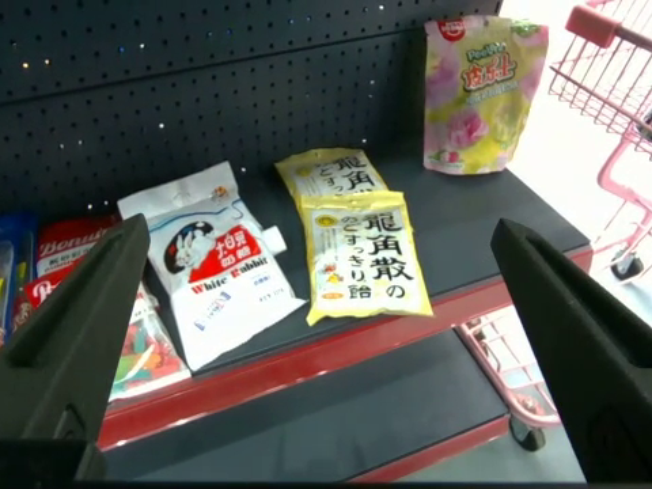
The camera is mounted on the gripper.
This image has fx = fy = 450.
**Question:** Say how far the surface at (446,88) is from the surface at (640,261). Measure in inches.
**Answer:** 34.8 in.

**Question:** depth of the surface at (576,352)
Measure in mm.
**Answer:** 95 mm.

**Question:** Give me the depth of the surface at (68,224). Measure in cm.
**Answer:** 55.2 cm.

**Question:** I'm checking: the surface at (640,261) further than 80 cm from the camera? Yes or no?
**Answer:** Yes.

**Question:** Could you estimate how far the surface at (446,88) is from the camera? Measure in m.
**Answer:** 0.607 m.

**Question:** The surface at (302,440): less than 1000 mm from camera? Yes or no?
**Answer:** Yes.

